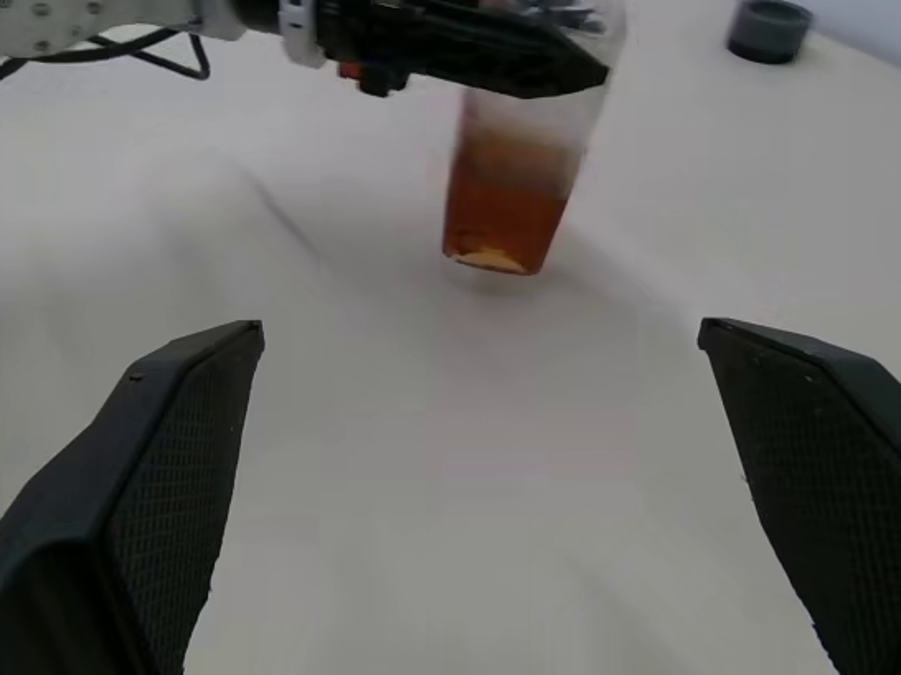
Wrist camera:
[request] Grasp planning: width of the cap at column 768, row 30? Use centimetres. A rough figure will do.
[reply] 6cm.
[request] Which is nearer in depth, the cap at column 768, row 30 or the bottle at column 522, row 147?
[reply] The bottle.
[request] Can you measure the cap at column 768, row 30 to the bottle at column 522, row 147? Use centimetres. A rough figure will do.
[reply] 40cm.
